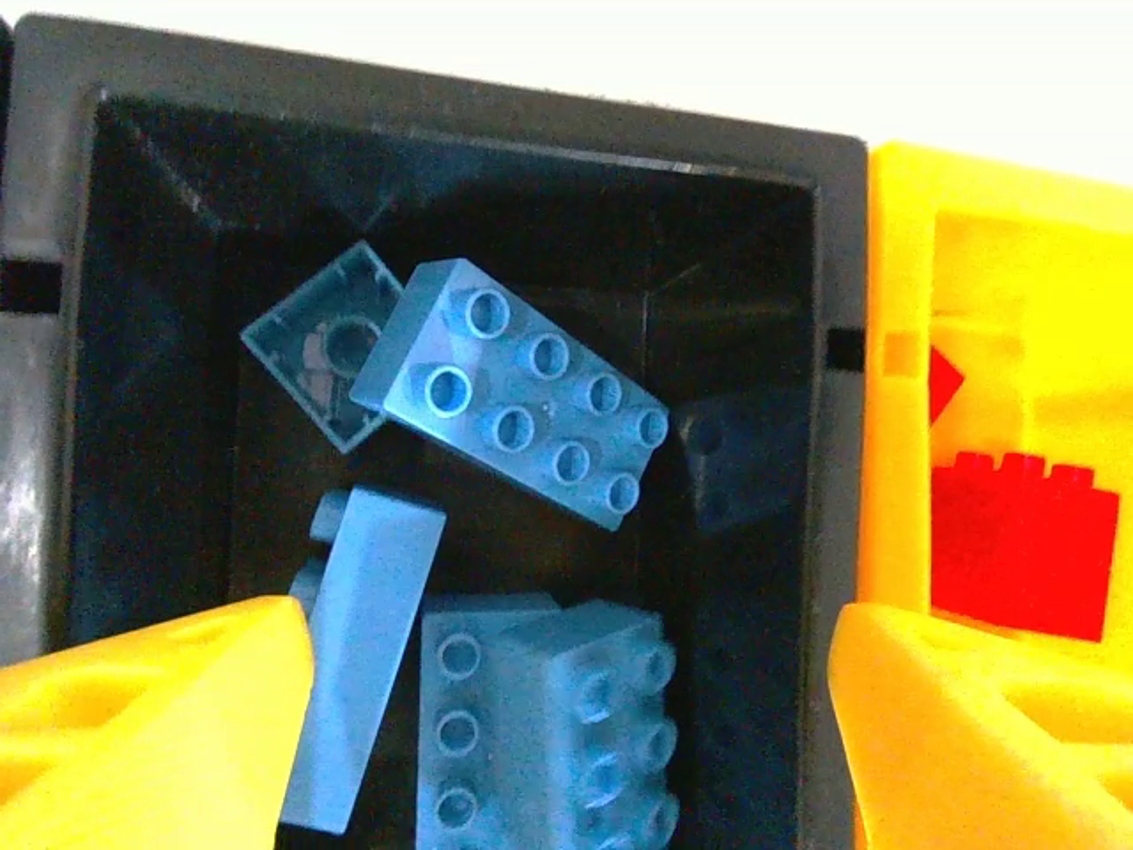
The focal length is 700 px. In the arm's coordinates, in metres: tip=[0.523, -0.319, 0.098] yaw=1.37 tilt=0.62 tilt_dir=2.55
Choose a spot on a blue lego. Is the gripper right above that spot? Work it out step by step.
Blue lego: pixel (470, 367)
Spot straight below the gripper: (490, 558)
Error right in the picture: about -0.011 m
Error up in the picture: about 0.042 m
Picture right, in the arm's axes = (cos(yaw), sin(yaw)) = (cos(1.37), sin(1.37)) = (0.199, 0.980)
Picture up, in the arm's axes = (-sin(yaw), cos(yaw)) = (-0.980, 0.199)
Move = error right * picture right + error up * picture up = -0.011 * (0.199, 0.980) + 0.042 * (-0.980, 0.199) = (-0.043, -0.002) m
Goal = tip + move = (0.523, -0.319) + (-0.043, -0.002) = (0.480, -0.321) m
Distance to move = sqrt((-0.043)^2 + (-0.002)^2) = 0.043 m
Lined up (within 0.02 m)? 0.043 >= 0.02, so no
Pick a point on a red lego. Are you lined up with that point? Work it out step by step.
Red lego: pixel (1020, 539)
Spot straight below the gripper: (490, 558)
Error right in the picture: about 0.125 m
Error up in the picture: about 0.006 m
Picture right, in the arm's axes = (cos(yaw), sin(yaw)) = (cos(1.37), sin(1.37)) = (0.199, 0.980)
Picture up, in the arm's axes = (-sin(yaw), cos(yaw)) = (-0.980, 0.199)
Move = error right * picture right + error up * picture up = 0.125 * (0.199, 0.980) + 0.006 * (-0.980, 0.199) = (0.019, 0.124) m
Goal = tip + move = (0.523, -0.319) + (0.019, 0.124) = (0.542, -0.195) m
Distance to move = sqrt(0.019^2 + 0.124^2) = 0.125 m
Lined up (within 0.02 m)? 0.125 >= 0.02, so no
